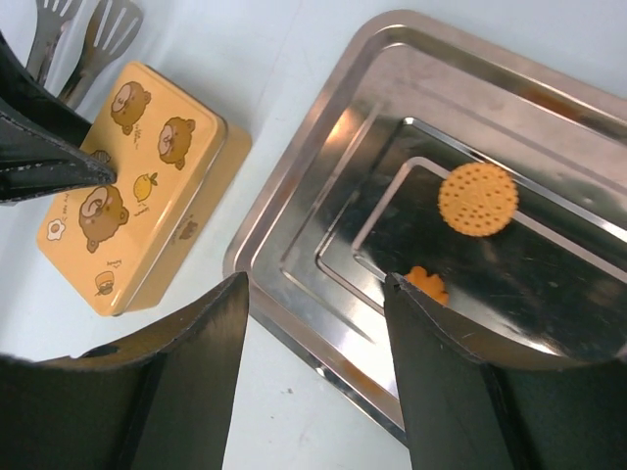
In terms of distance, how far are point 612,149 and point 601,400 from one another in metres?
0.255

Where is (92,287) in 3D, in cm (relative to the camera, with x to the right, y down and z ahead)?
(-18.8, 4.1, 31.6)

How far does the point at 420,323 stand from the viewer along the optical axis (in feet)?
0.312

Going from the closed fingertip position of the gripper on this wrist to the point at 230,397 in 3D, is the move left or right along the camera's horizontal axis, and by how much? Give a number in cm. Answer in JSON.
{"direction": "left", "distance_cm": 2.6}

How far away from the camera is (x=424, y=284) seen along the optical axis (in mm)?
263

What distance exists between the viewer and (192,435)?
0.084 metres

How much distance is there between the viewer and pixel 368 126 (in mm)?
290

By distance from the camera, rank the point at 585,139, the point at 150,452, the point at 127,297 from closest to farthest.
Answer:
the point at 150,452, the point at 585,139, the point at 127,297

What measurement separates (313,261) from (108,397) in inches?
9.90

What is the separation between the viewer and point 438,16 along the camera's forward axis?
275 mm

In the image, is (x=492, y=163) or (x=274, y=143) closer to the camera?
(x=492, y=163)

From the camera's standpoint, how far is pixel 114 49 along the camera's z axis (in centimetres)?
39.1

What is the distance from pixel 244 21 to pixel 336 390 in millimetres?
321

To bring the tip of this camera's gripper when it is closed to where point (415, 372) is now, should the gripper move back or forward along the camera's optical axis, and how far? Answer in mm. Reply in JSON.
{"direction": "back", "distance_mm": 49}

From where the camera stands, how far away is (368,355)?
283 millimetres

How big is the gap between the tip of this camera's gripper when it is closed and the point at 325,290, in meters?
0.150

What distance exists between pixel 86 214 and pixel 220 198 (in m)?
0.113

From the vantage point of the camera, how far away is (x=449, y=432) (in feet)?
0.250

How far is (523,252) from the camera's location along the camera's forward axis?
248 mm

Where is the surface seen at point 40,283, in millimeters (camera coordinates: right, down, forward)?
(-306, 51, 418)

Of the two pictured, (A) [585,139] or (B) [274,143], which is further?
(B) [274,143]

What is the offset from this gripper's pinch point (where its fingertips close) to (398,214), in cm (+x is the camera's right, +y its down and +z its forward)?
(5.9, -3.3, 13.0)

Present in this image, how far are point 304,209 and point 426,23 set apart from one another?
0.527ft

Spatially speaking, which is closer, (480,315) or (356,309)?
(480,315)

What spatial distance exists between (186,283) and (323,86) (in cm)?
20.7

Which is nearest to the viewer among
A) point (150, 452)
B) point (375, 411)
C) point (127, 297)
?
point (150, 452)

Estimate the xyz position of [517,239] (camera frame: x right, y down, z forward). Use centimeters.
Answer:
(13.1, 0.1, 24.9)
